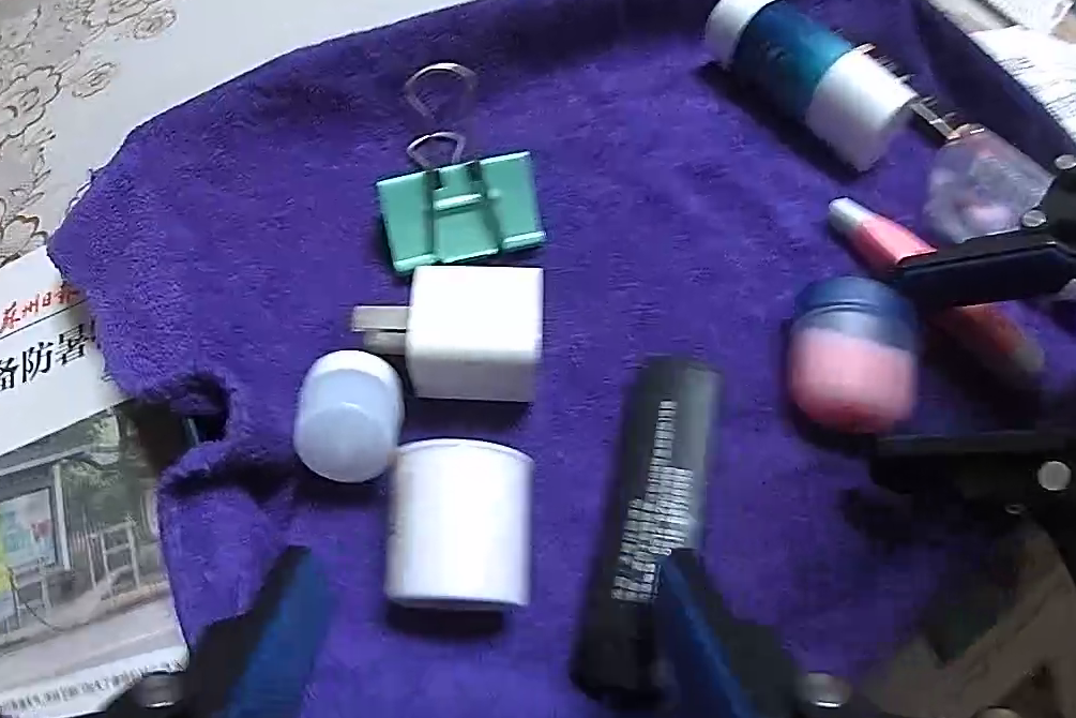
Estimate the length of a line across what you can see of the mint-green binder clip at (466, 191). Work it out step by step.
Physical size ≈ 4.2 cm
Endpoints: (380, 210), (532, 178)
Apparent size = sqrt((532 - 380)^2 + (210 - 178)^2) = 155 px
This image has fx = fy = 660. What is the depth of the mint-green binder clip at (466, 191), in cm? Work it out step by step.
Distance = focal length * physical size / apparent size = 660 * 4.2 / 155 = 17.9 cm
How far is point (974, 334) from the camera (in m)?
0.162
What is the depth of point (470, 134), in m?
0.202
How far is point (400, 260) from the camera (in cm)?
17.4
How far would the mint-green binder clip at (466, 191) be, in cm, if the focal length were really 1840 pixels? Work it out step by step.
Distance = focal length * physical size / apparent size = 1840 * 4.2 / 155 = 49.9 cm
